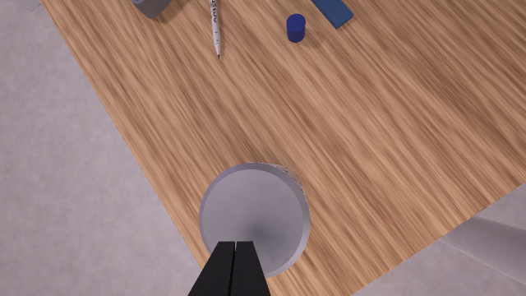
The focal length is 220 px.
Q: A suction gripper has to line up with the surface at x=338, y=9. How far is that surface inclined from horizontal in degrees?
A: around 0 degrees
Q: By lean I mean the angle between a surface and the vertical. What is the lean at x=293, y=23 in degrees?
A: around 90 degrees
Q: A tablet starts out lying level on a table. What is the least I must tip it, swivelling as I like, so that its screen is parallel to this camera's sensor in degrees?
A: around 10 degrees
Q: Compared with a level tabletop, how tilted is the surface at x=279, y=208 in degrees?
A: around 0 degrees
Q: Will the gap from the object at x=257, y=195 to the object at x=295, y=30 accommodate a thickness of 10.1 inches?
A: nope
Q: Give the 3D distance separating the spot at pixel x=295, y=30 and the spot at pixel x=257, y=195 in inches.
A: around 7.5 inches
